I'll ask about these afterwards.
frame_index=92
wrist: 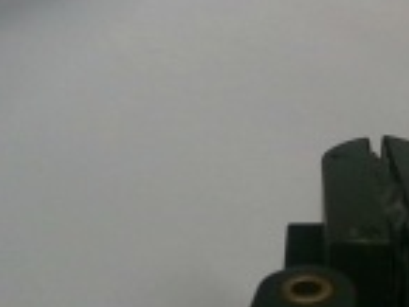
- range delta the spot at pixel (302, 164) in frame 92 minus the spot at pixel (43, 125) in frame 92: -33 millimetres.
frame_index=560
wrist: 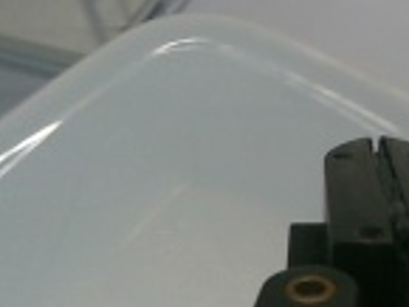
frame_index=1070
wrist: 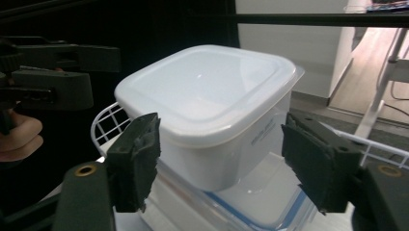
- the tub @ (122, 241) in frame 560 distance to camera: 208 millimetres.
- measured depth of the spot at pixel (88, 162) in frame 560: 232 millimetres.
